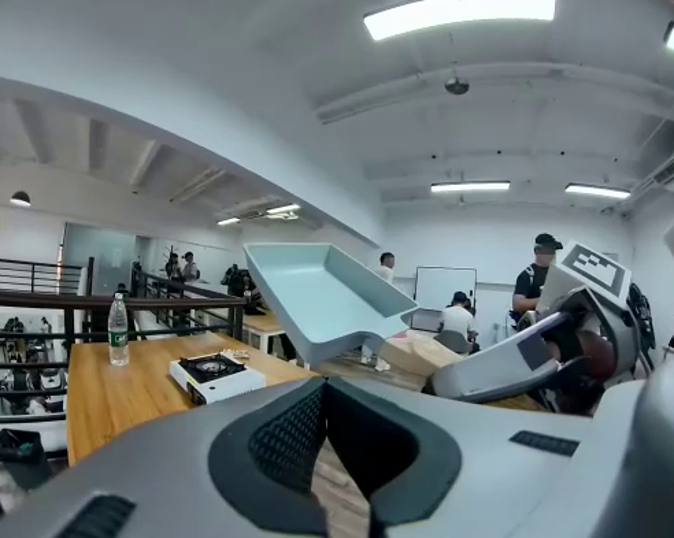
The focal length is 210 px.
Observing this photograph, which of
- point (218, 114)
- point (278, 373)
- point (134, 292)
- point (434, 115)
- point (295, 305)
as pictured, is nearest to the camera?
point (295, 305)

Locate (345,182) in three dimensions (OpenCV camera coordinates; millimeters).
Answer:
(152, -1372, 3161)

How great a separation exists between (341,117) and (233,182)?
10.550 ft

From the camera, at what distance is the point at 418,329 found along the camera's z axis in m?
4.125

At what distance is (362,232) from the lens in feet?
12.014

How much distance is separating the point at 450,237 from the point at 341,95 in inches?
131.64

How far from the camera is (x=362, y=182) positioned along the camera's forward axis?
12.031ft

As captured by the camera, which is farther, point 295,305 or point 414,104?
point 414,104

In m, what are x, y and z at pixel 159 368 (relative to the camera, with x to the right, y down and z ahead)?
(-0.781, 0.445, 0.673)

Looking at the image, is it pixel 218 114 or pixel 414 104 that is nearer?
pixel 218 114

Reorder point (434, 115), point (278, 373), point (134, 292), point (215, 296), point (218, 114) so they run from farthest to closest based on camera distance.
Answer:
point (134, 292)
point (434, 115)
point (215, 296)
point (218, 114)
point (278, 373)

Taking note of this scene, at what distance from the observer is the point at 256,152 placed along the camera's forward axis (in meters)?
1.673

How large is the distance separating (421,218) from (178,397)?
4832mm

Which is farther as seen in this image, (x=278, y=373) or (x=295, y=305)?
(x=278, y=373)

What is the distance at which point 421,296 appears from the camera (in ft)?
13.528

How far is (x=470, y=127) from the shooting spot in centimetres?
229.7

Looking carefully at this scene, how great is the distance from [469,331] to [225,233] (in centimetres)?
696.2

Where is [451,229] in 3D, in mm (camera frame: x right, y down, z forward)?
(2417, -843, 4088)

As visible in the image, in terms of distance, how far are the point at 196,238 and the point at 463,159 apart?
7.025 meters

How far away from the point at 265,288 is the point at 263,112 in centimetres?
228.3

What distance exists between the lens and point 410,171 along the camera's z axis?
3484mm

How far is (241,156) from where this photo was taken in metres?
1.528

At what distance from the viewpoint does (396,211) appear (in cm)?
467.4
